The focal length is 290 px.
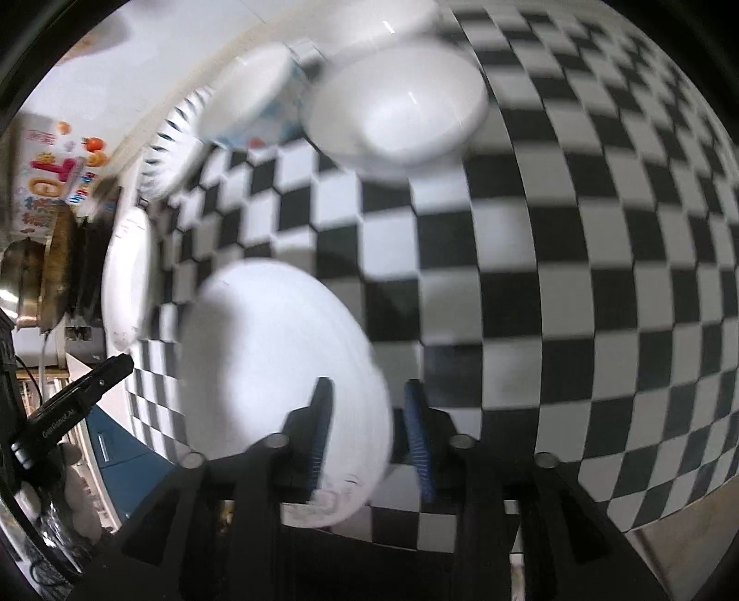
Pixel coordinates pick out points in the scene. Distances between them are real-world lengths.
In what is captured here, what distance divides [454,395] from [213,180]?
0.309 meters

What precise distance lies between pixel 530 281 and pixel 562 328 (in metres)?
0.036

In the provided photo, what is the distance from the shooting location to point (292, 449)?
0.257ft

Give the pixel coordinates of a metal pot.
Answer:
(42, 287)

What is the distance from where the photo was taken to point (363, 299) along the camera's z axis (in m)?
0.193

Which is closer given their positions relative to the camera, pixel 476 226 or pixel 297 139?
pixel 476 226

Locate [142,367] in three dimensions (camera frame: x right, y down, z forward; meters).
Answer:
(-0.321, 0.077, 0.312)

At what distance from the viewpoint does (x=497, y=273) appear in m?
0.163

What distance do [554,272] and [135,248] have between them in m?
0.511

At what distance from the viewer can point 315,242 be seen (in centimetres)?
20.7

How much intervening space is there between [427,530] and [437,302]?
173 mm

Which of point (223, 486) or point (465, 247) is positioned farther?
point (465, 247)

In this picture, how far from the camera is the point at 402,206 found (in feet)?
0.604

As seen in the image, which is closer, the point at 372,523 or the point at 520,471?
the point at 520,471

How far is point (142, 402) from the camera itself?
12.50 inches

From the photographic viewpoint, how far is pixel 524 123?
0.497 feet

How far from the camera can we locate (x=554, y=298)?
0.491ft

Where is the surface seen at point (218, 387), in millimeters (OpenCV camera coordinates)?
(-139, 69, 235)
